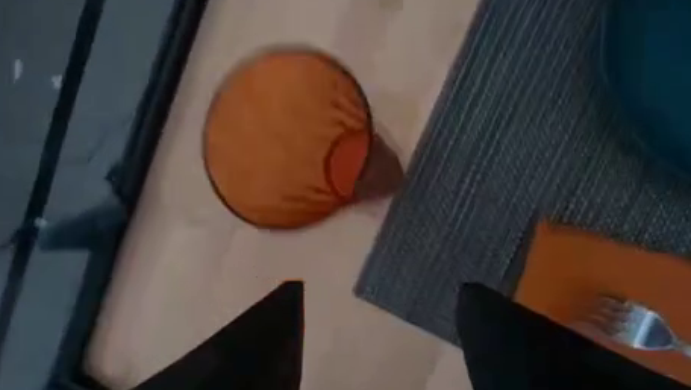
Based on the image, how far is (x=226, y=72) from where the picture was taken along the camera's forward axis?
0.415 m

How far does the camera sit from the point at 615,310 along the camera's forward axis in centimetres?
30.5

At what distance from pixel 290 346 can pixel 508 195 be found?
0.933ft

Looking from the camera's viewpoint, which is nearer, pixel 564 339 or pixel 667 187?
pixel 564 339

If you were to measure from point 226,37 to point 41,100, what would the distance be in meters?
0.216

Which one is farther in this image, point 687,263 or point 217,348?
point 687,263

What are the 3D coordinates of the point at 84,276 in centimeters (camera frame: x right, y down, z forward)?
(-24.0, 7.5, 44.0)

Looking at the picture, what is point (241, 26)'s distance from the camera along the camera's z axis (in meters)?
0.416

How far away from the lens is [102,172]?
440 millimetres

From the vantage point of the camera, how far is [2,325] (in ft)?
1.581

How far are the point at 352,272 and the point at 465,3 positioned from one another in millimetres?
214

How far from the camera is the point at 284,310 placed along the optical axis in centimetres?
8.6

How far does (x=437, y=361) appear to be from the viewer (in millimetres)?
346

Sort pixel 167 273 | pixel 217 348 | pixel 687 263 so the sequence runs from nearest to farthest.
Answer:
pixel 217 348 < pixel 687 263 < pixel 167 273

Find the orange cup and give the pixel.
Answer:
(287, 135)

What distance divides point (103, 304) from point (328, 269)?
22.0cm

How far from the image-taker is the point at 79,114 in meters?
0.462

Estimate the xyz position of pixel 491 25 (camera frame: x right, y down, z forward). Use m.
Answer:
(0.104, -0.120, 0.356)
